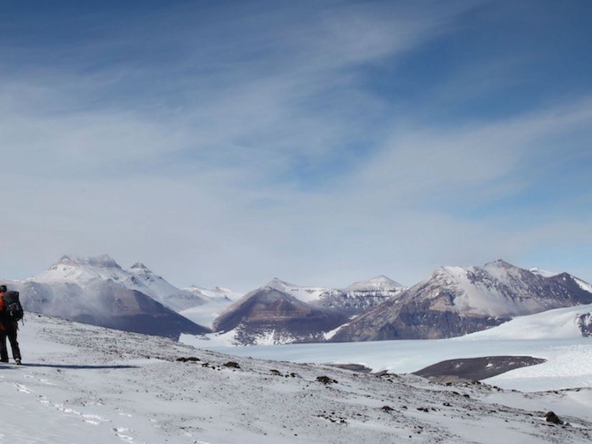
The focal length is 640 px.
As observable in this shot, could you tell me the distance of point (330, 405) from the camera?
1782cm

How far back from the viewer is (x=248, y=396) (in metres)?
17.6

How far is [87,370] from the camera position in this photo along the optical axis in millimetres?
19403

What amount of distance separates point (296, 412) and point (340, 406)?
6.49 ft

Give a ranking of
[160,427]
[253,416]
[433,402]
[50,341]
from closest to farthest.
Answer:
[160,427], [253,416], [433,402], [50,341]

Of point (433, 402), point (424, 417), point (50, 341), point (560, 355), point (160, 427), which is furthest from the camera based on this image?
point (560, 355)

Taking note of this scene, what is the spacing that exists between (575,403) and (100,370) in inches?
724

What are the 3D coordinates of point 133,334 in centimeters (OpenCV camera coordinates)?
(-966, 667, 3709)

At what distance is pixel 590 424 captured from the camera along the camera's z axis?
22059mm

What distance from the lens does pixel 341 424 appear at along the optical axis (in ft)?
51.0

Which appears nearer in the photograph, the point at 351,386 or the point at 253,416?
the point at 253,416

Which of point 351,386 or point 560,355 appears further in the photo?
point 560,355

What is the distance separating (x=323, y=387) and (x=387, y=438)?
657 centimetres

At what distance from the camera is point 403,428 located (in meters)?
15.9

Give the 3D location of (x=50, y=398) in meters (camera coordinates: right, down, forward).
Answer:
(-5.58, 4.02, 14.06)

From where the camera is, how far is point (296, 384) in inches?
820

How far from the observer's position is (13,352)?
19477 millimetres

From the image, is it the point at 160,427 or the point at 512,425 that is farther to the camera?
the point at 512,425

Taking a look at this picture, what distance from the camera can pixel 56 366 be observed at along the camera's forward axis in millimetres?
19925

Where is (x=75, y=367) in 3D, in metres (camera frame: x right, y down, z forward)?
(-7.07, 4.67, 19.86)

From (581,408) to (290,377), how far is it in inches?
458

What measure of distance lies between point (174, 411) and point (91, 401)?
1.91 metres

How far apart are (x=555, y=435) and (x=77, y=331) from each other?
23617mm
